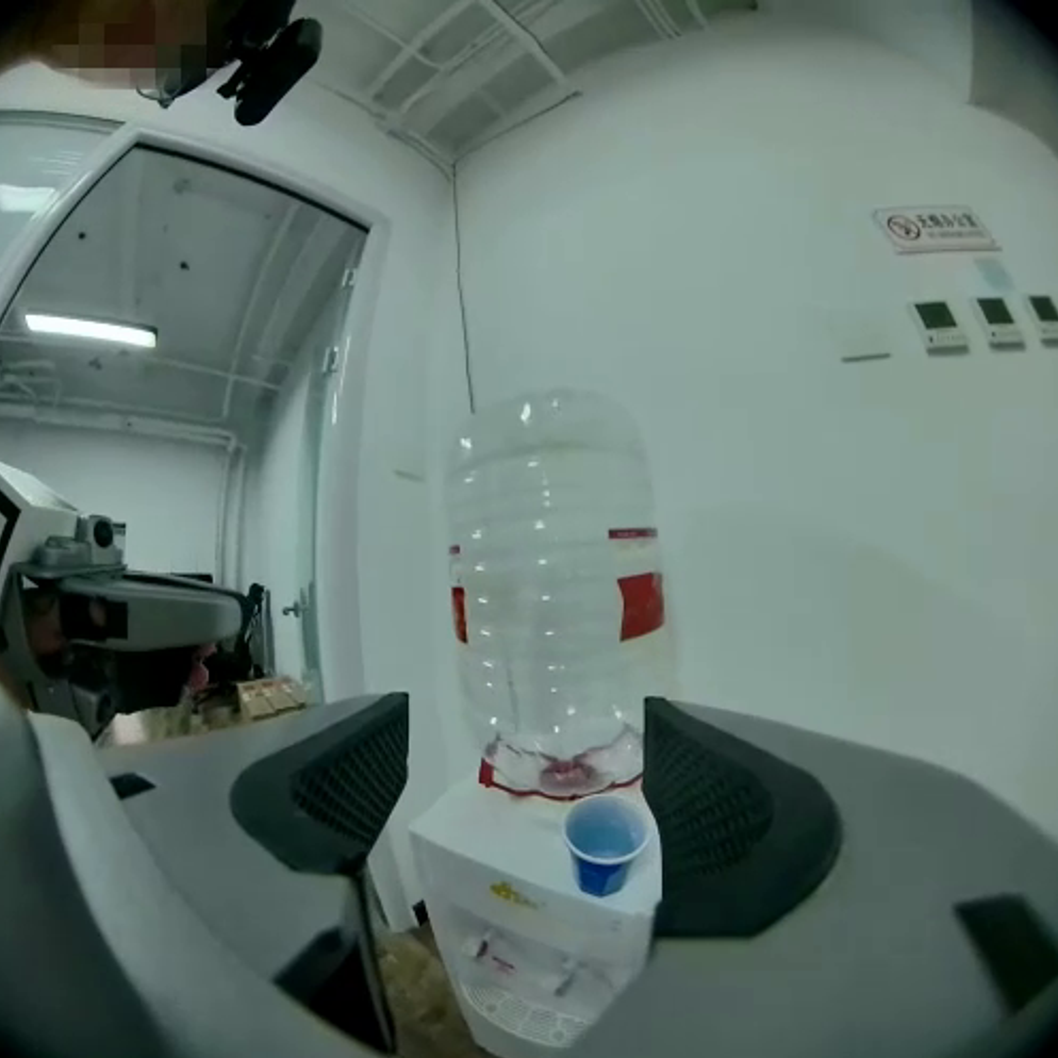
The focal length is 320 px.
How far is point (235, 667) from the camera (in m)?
2.346
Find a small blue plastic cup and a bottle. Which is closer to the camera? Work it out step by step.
Small blue plastic cup: pixel (603, 827), depth: about 23.1 cm
Bottle: pixel (554, 558), depth: about 27.1 cm
Depths: 23.1 < 27.1
Answer: small blue plastic cup
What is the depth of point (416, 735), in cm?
79.0
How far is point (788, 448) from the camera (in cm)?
37.8
